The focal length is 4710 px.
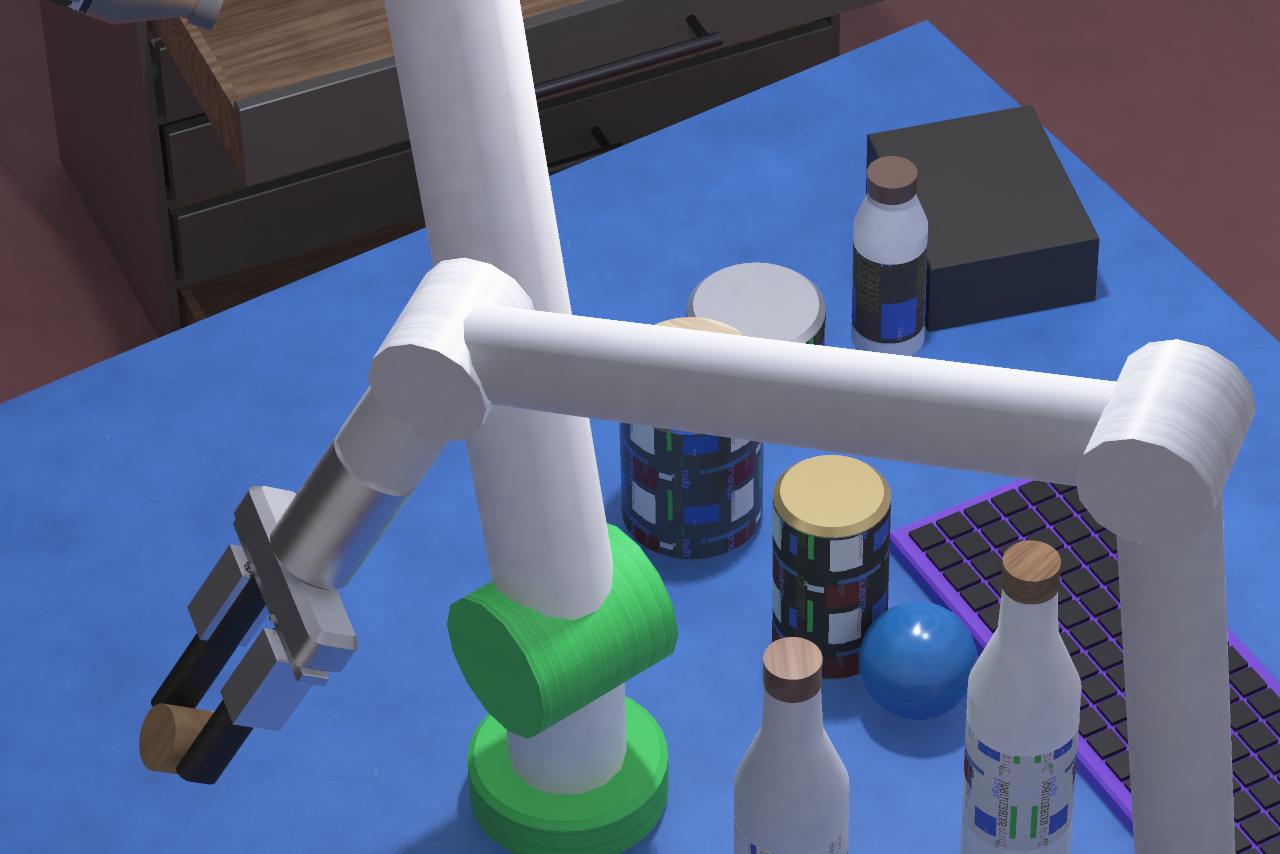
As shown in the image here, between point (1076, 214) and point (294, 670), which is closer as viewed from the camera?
point (294, 670)

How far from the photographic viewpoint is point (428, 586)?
2748mm

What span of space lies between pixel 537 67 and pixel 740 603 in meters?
0.841

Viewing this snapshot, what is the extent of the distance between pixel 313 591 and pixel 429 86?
26.8 centimetres

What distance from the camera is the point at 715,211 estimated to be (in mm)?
2988

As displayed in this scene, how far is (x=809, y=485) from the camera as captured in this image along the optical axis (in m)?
2.629

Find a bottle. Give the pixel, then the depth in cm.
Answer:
(1022, 719), 246.9 cm

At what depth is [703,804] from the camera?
2.620 metres

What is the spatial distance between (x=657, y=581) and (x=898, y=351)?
1.343 ft

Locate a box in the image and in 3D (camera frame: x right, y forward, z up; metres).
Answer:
(995, 217), at (0.219, 2.899, 0.129)

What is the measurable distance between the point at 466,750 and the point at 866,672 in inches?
9.04

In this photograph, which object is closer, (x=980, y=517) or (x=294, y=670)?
(x=294, y=670)

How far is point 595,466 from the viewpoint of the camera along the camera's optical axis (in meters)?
2.474

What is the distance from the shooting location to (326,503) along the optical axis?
2.185 m

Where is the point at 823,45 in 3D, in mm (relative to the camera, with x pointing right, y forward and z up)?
(150, 3858, 313)

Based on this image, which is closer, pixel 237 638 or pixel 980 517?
pixel 237 638

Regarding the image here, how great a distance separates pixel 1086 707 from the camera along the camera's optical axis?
104.30 inches

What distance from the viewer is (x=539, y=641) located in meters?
2.483

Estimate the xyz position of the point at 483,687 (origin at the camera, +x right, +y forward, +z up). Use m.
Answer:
(-0.084, 2.539, -0.141)
